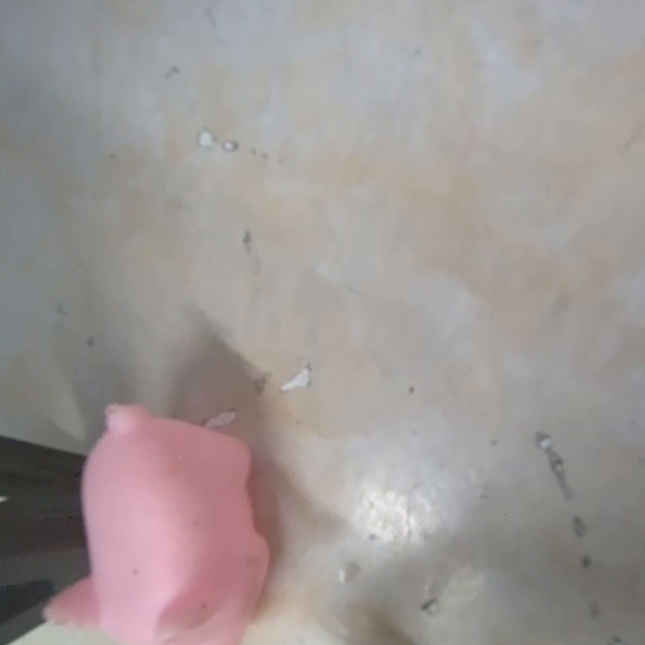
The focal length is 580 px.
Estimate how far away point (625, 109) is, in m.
0.080
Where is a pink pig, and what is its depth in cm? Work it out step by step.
Location: (173, 541)
Endpoints: (83, 510), (266, 570)
Size in the image = √((266 − 83)² + (570 − 510)²) = 193 px
Physical size ≈ 3.4 cm
Distance = focal length × physical size / size in the image = 580 × 3.4 / 193 = 10.2 cm
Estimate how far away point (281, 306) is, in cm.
11.0
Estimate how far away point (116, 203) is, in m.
0.126
